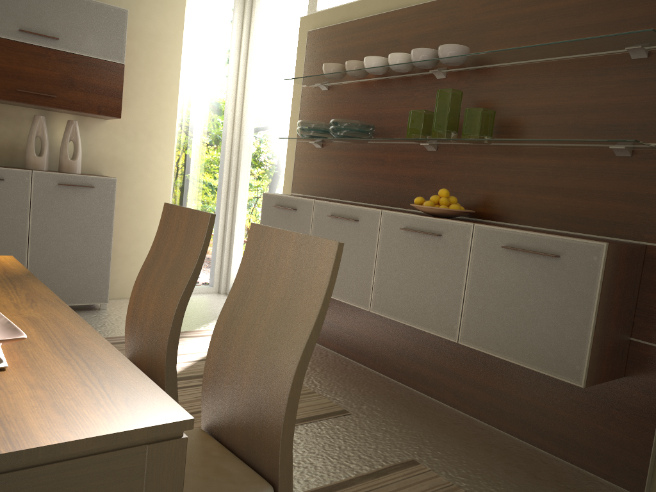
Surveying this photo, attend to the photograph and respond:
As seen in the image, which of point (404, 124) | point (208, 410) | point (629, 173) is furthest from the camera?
point (404, 124)

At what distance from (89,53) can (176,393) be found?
10.4 feet

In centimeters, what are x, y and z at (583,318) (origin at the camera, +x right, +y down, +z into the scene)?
(99, 28, 220)

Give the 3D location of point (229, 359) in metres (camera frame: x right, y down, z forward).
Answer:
(-0.25, 0.28, 1.41)

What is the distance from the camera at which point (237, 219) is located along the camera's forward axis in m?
5.32

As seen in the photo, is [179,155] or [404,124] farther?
[179,155]

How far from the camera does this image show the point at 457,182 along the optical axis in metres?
3.12

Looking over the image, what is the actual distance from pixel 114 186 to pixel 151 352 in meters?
2.83

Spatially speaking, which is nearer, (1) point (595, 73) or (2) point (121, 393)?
(2) point (121, 393)

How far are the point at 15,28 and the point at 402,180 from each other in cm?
272

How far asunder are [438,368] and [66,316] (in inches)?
92.5

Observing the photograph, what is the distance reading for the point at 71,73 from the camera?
13.0ft

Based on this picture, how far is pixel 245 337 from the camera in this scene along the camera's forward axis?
139cm

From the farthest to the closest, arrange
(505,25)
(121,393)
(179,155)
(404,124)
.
1. (179,155)
2. (404,124)
3. (505,25)
4. (121,393)

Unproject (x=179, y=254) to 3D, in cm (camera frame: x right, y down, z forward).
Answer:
(-47, 3, 178)

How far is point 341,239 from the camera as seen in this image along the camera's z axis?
335cm

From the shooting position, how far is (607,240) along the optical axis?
233cm

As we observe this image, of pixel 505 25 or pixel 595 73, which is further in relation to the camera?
pixel 505 25

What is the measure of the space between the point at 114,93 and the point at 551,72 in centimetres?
302

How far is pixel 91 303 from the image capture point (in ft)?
14.1

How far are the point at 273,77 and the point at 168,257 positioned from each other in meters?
3.40

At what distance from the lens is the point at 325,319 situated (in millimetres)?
4005

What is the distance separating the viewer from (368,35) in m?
3.72
